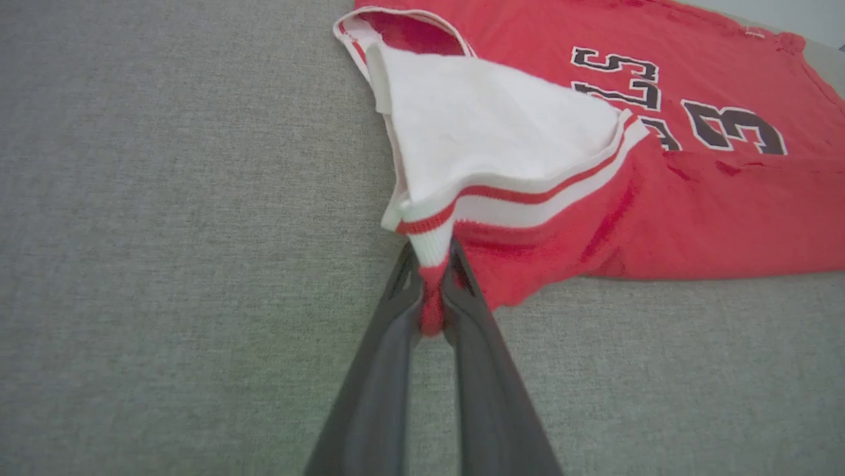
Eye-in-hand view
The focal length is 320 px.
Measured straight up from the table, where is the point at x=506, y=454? 7.6 cm
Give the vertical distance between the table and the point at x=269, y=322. 0.0 cm
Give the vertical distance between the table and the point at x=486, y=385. 6.8 cm
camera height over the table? 13.3 cm
